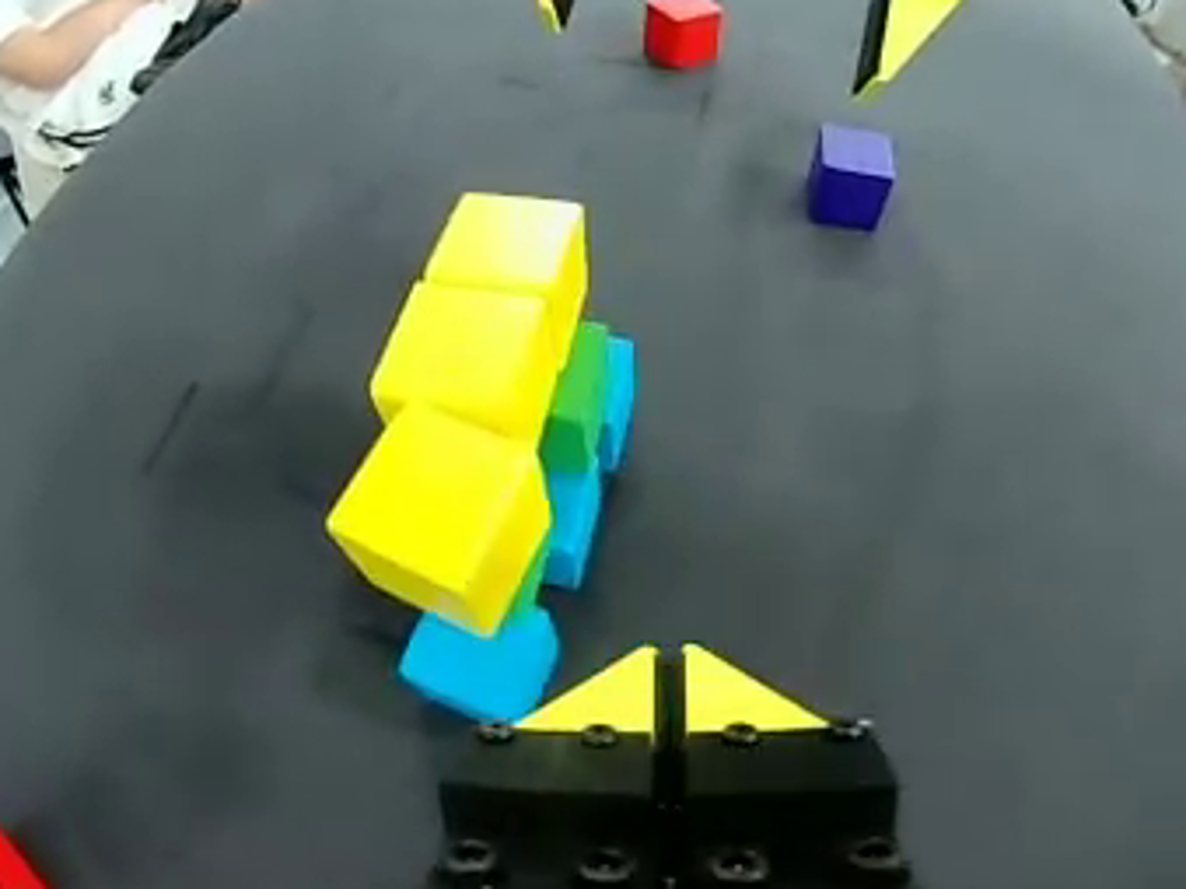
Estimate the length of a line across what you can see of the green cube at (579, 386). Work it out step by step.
Actual span ~ 3.9 cm
Edge pixels: (564, 474), (590, 322)
Span in pixels = sqrt((590 - 564)**2 + (474 - 322)**2) = 154 px
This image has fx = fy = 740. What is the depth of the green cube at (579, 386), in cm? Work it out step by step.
Distance = focal length * actual span / span in pixels = 740 * 3.9 / 154 = 18.7 cm
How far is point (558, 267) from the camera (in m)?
0.16
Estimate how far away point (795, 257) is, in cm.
29.1
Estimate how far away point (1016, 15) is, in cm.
46.4
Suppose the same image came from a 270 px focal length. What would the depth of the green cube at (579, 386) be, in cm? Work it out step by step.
Distance = focal length * actual span / span in pixels = 270 * 3.9 / 154 = 6.8 cm
